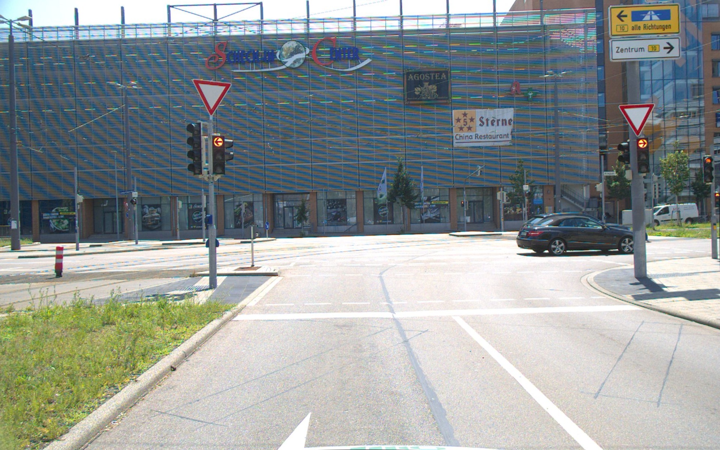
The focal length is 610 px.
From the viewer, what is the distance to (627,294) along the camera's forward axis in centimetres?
1172

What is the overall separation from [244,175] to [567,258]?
5330cm

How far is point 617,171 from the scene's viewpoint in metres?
61.8

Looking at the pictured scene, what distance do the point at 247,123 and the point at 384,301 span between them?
60796mm

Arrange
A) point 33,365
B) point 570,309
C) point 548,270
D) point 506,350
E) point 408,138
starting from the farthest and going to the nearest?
point 408,138 > point 548,270 > point 570,309 > point 506,350 > point 33,365

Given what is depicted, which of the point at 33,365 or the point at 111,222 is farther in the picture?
the point at 111,222

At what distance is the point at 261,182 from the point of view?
227 feet

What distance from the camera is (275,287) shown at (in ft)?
44.5

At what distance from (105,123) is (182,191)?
12.4m

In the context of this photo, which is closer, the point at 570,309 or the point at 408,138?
the point at 570,309

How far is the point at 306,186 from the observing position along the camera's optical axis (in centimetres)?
6914

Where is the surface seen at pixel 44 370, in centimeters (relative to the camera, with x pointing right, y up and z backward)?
(-314, -139, -593)

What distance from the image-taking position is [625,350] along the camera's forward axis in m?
7.05

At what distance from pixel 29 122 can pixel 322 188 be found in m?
34.5

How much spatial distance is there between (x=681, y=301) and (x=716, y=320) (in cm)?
211

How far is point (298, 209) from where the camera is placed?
59896 mm

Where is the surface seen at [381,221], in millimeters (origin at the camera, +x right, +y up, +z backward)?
(1785, -68, -69629)

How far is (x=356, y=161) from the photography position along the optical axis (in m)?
68.9

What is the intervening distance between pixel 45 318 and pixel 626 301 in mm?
9845

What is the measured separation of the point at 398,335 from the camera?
8.17m

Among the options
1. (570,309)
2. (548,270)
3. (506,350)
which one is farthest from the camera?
(548,270)

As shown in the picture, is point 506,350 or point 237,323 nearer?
point 506,350

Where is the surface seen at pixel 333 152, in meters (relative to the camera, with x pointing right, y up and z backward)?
(-3.63, 7.55, -69.10)
